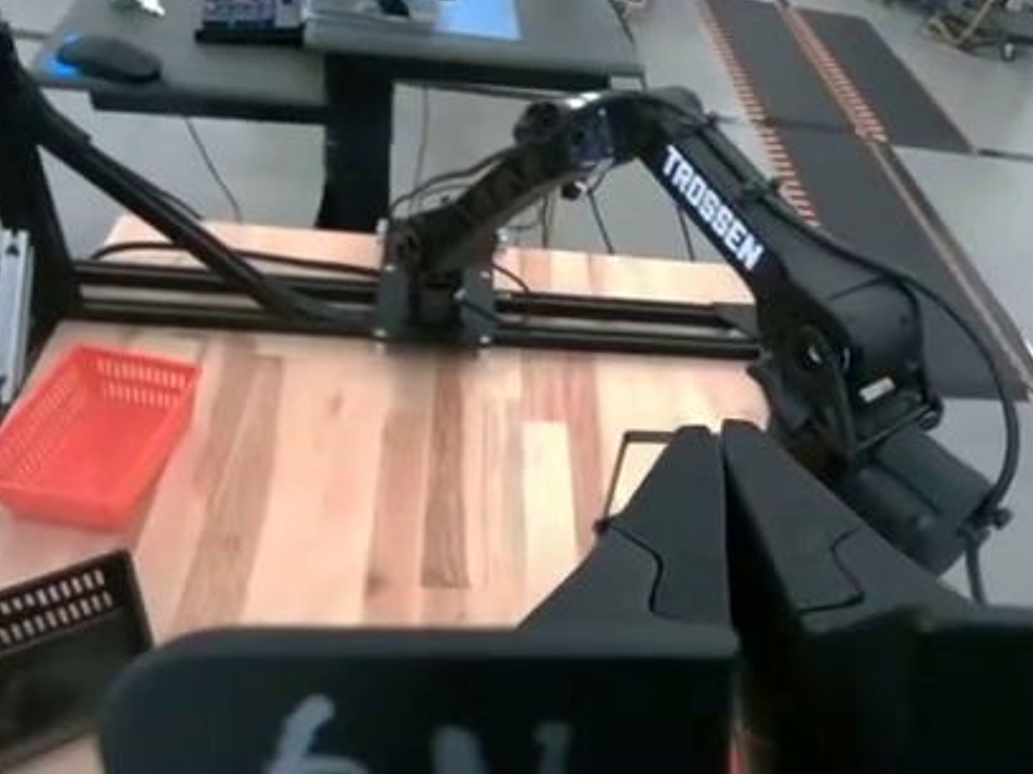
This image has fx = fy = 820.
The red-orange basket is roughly 128 mm across.
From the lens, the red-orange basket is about 687 mm away.
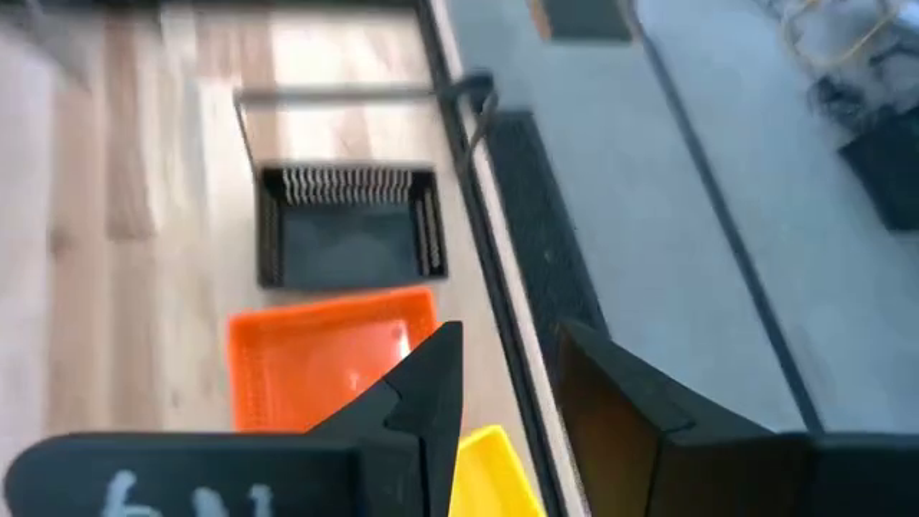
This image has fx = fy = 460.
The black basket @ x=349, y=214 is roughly 115 mm across.
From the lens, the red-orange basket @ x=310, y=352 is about 398 mm away.
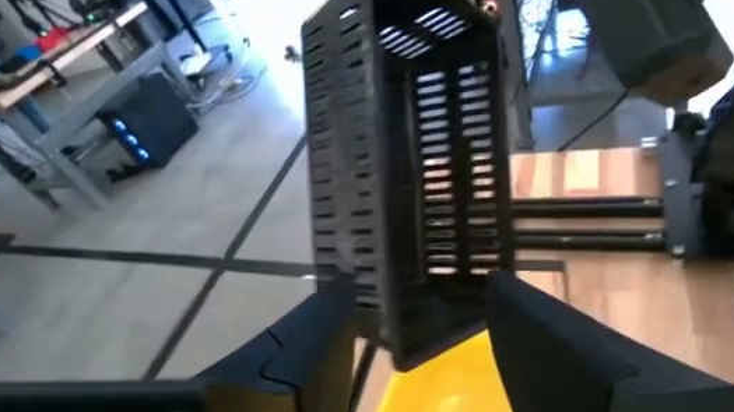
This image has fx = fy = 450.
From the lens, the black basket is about 256 mm away.
